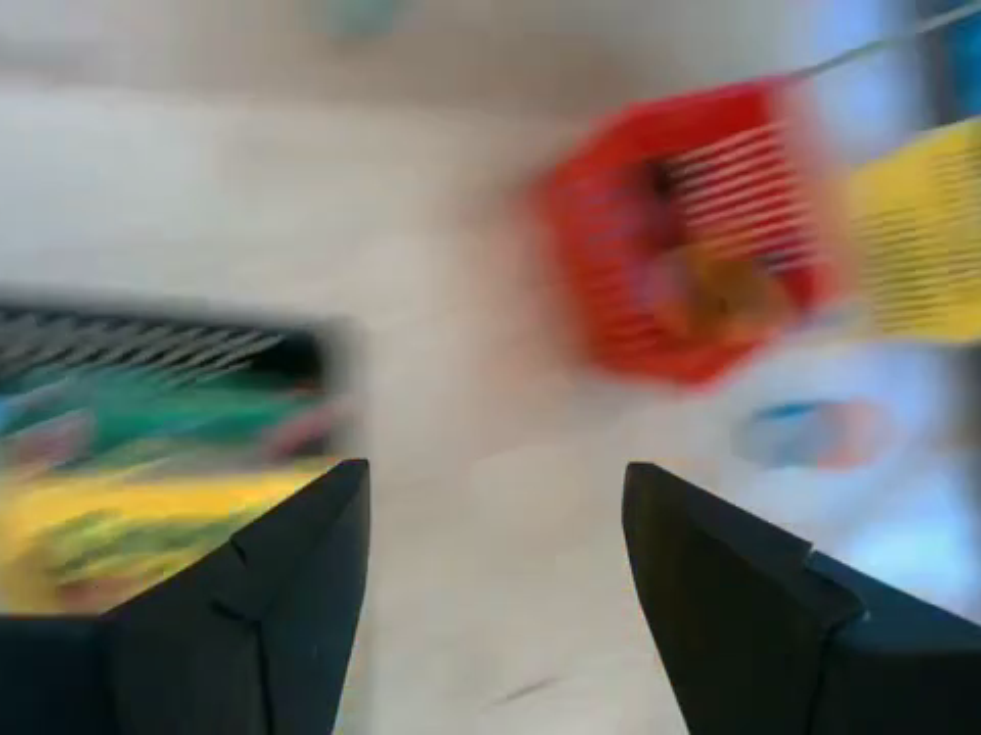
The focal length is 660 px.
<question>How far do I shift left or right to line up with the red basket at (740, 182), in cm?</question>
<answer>right: 14.5</answer>
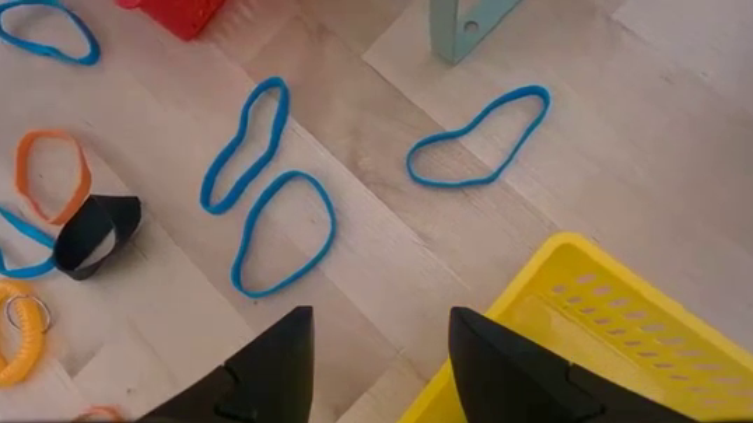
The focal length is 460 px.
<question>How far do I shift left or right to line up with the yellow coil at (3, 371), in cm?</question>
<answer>left: 19.8</answer>
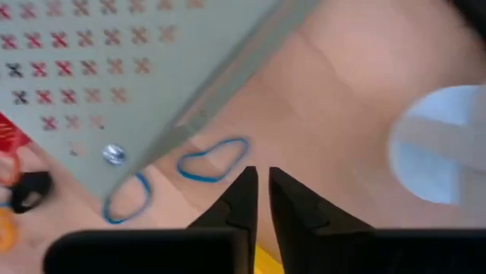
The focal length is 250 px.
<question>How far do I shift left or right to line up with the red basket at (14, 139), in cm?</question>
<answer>left: 19.6</answer>
